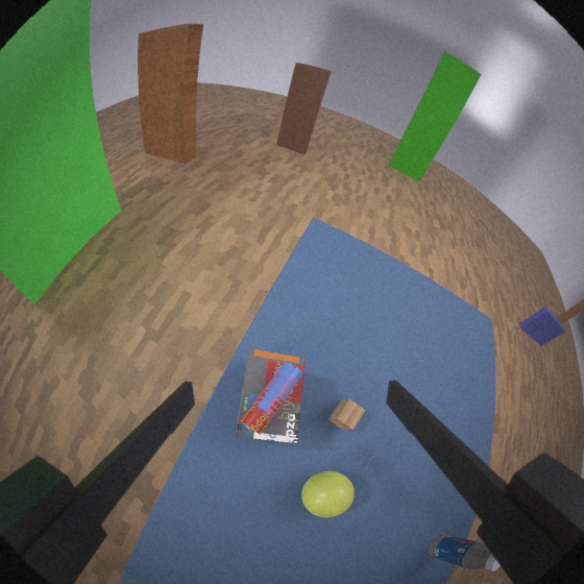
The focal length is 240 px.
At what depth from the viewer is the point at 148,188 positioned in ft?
4.209

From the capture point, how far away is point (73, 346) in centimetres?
69.9

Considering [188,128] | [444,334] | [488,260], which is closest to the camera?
[444,334]

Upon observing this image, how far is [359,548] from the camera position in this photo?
16.3cm

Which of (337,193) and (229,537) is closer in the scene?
(229,537)

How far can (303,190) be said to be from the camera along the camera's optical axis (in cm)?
156.6

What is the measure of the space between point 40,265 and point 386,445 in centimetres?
148.4

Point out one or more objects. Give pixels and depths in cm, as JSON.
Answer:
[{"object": "box", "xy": [256, 384], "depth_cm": 21.1}, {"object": "battery", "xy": [271, 397], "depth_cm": 18.8}, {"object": "ball", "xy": [327, 493], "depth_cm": 16.8}, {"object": "block", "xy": [346, 414], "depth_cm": 24.1}]

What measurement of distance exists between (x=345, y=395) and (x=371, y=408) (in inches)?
1.68

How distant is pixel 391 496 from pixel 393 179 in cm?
252.2

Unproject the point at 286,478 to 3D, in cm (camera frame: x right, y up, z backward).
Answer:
(-0.7, -21.3, -21.1)

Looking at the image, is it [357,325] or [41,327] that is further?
[41,327]

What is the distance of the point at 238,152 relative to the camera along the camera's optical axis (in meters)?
1.706

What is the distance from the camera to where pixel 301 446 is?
0.236 metres

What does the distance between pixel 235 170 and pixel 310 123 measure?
31.02 inches

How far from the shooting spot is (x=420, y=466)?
23.7 cm

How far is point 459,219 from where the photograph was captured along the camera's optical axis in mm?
2072

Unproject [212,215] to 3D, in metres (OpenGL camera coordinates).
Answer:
(-0.458, 0.440, -1.251)
